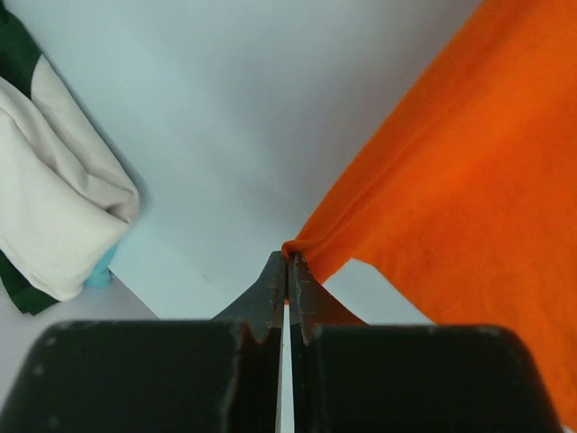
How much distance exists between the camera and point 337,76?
0.595ft

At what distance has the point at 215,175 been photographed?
9.69 inches

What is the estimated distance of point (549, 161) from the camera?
142mm

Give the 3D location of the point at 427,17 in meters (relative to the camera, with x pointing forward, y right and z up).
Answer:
(0.153, 0.060, 0.085)

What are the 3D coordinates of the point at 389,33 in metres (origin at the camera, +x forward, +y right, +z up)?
(0.162, 0.046, 0.082)

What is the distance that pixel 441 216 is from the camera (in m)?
0.166

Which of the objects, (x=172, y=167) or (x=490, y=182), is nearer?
(x=490, y=182)

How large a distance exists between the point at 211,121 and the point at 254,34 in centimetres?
6.1

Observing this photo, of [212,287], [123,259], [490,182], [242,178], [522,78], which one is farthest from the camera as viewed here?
[123,259]

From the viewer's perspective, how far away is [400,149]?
14.6 centimetres

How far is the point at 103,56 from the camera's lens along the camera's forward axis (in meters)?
0.244

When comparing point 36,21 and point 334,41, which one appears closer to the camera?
point 334,41

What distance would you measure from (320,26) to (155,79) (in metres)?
0.120

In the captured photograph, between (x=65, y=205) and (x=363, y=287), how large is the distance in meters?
0.214

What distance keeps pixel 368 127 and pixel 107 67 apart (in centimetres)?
18.9

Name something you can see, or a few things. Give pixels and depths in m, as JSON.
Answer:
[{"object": "white shirt", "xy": [54, 207], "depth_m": 0.249}, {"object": "spread shirt", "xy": [469, 180], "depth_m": 0.154}, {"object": "desk", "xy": [235, 108], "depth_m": 0.216}, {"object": "dark green cloth", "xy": [16, 54], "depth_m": 0.255}]

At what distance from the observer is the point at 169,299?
0.344 m

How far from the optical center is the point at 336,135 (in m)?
0.195
